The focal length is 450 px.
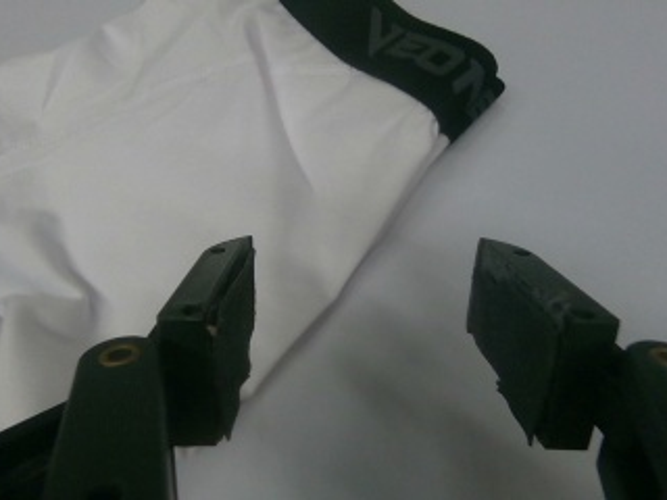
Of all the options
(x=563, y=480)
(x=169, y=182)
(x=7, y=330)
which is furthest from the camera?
(x=169, y=182)

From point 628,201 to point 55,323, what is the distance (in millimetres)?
199

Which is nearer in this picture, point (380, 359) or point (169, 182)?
point (380, 359)

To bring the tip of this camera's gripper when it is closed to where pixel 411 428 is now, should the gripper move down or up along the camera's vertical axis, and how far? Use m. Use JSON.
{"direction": "down", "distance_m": 0.045}

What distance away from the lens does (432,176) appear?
0.17 m

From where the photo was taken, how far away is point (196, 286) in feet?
0.26

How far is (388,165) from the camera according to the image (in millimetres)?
169

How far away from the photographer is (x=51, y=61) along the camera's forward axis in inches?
8.31

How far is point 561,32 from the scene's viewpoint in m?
0.20

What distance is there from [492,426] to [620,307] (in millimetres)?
55

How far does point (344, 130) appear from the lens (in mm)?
177

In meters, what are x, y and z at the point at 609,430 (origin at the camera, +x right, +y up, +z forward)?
(0.041, -0.027, 0.069)

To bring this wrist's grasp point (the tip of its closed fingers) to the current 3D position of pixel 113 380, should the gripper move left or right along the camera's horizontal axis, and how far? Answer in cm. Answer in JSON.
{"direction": "left", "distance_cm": 3.5}

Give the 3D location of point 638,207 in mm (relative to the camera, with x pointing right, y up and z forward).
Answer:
(104, 15, 157)

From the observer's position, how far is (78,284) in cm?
15.3

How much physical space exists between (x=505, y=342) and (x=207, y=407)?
0.06 meters

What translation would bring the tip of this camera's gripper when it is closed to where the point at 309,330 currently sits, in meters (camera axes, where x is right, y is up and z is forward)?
(-0.013, -0.019, 0.032)

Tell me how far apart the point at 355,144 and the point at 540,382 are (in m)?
0.12

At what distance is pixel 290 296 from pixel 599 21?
17.9cm

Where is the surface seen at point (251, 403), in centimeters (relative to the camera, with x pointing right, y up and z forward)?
(-2.5, -4.6, 13.6)

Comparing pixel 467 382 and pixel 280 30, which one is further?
pixel 280 30

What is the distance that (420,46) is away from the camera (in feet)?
0.59

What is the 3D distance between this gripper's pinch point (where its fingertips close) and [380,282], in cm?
3.9

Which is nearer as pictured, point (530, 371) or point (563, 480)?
point (530, 371)

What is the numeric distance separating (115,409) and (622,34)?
232 millimetres

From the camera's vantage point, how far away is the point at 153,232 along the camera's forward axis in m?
0.16

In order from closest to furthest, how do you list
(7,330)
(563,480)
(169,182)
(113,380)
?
1. (113,380)
2. (563,480)
3. (7,330)
4. (169,182)
